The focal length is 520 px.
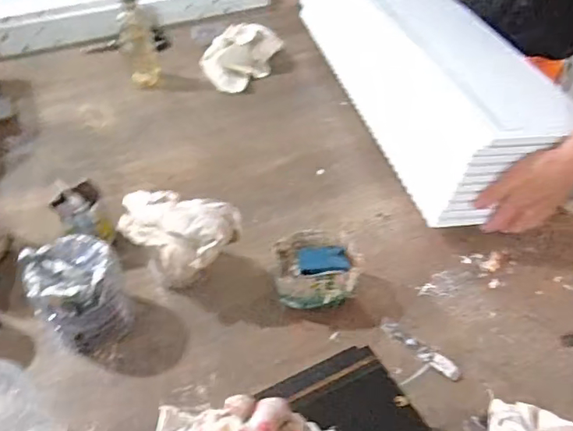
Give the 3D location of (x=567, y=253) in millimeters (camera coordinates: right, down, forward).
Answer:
(398, 54, 723)

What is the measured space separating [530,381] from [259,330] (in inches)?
12.60

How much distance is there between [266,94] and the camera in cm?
103.4

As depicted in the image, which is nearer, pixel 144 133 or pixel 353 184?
pixel 353 184

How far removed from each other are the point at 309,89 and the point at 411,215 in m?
0.379

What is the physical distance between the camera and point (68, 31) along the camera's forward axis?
1.167 meters

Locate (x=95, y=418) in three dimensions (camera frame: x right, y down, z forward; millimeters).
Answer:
(-201, 214, 535)

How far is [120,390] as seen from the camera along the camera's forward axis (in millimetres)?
564

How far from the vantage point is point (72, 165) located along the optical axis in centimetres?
85.4

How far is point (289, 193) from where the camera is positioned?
2.631 feet

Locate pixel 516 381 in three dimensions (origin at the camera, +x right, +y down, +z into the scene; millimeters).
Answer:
(266, 193, 586)

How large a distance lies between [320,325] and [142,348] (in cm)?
21.4

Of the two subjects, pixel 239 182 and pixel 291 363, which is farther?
pixel 239 182

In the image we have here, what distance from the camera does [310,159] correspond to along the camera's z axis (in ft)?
2.892

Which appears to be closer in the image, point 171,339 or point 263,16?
point 171,339

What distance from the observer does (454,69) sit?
848 mm

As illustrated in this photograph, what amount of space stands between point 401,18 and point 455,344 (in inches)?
23.52

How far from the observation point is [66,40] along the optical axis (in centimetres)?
116.8

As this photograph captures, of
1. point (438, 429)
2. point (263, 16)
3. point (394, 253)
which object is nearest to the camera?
point (438, 429)

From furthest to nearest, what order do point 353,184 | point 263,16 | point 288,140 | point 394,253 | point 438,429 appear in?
point 263,16
point 288,140
point 353,184
point 394,253
point 438,429

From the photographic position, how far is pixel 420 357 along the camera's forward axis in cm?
59.9

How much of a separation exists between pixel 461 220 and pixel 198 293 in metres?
0.362

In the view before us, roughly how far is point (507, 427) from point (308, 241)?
0.356 m
